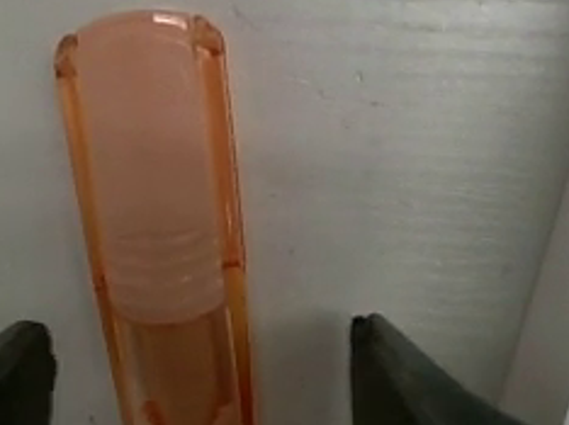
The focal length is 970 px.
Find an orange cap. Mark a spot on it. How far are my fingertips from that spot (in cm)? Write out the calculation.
Where the fingertips would meet: at (199, 337), depth ≈ 14.9 cm
Orange cap: at (139, 74), depth ≈ 14.9 cm
Ahead = object depth − fingertip depth = 14.9 − 14.9 = 0.0 cm
Right of the fingertips ≈ -0.9 cm
Down from the fingertips ≈ -4.1 cm
Total distance = √(ahead² + right² + down²) = √(0.0² + (-0.9)² + (-4.1)²) = 4.2 cm
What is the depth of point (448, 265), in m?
0.160
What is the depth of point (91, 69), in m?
0.150
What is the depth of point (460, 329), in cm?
16.1
